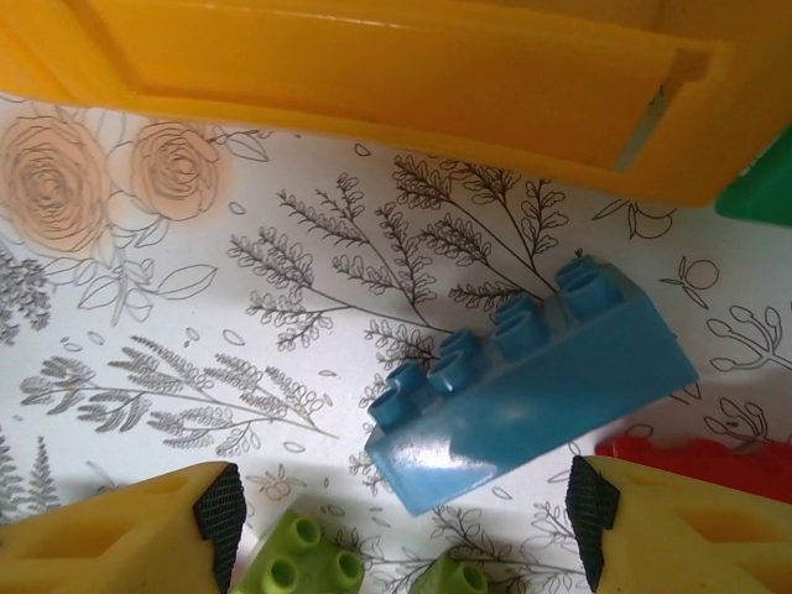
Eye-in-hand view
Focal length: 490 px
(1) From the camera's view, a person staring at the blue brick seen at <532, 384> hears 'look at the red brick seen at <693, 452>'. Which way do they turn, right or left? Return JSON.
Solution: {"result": "right"}
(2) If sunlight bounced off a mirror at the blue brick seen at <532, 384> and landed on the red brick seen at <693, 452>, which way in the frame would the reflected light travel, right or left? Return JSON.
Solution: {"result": "right"}
